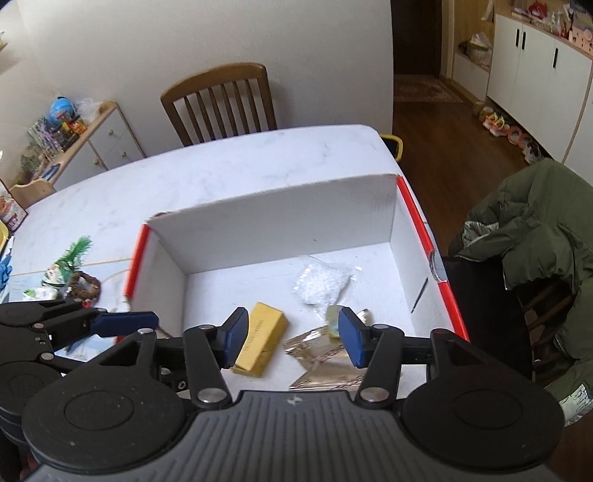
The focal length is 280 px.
Query: Is the desk near (x=222, y=167) nearer the camera than pixel (x=470, y=43) is?
Result: Yes
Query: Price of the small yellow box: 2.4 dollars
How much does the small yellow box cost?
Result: The small yellow box costs 2.4 dollars.
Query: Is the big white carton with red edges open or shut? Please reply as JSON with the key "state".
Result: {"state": "open"}
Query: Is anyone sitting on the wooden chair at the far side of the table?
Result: No, it's empty.
Query: From the desk near (x=222, y=167), how far is pixel (x=470, y=43) (meters)? Answer in a sentence.
Result: The distance of the desk near (x=222, y=167) from pixel (x=470, y=43) is about 2.65 m.
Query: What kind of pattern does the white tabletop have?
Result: Faint grey marble veining
